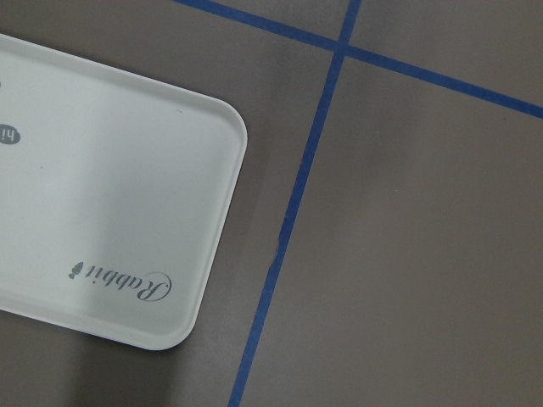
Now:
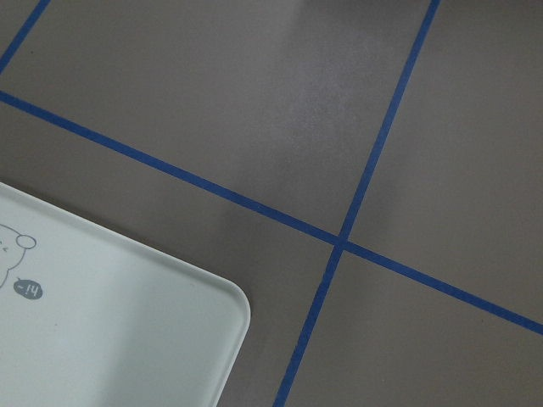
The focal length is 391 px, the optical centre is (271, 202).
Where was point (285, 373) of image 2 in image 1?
[292, 193]
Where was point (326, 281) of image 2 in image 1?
[327, 93]
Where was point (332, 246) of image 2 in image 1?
[332, 53]
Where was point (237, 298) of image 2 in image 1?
[231, 119]
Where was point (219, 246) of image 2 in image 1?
[203, 66]
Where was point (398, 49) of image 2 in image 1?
out of view
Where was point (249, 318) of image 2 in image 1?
[246, 138]
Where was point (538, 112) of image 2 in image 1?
out of view
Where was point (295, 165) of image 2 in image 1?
out of view
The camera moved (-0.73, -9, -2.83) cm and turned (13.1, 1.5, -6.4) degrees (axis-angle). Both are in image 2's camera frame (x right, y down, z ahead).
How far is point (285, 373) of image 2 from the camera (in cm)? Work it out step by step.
Same point in image 1: (292, 193)
Lens distortion: small
With the camera's turn undone = (292, 193) rotated by (-13.1, -1.5, 6.4) degrees = (278, 285)
Disparity in y = 285 - 373 = -88 px
Pixels from centre = 285 - 202 = 83 px
Depth = (focal length * move down - pixels from centre * move ahead) / disparity = (391 * (-9) - 83 * (-2.83)) / (-88) = (-3519 - (-234.89)) / (-88) = -3284.11 / (-88) = 37.3 cm
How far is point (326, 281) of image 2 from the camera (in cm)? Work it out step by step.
Same point in image 1: (327, 93)
Lens distortion: small
With the camera's turn undone = (327, 93) rotated by (-13.1, -1.5, 6.4) degrees = (321, 191)
Disparity in y = 191 - 281 = -90 px
Pixels from centre = 191 - 202 = -11 px
Depth = (focal length * move down - pixels from centre * move ahead) / disparity = (391 * (-9) - (-11) * (-2.83)) / (-90) = (-3519 - 31.13) / (-90) = -3550.13 / (-90) = 39.4 cm
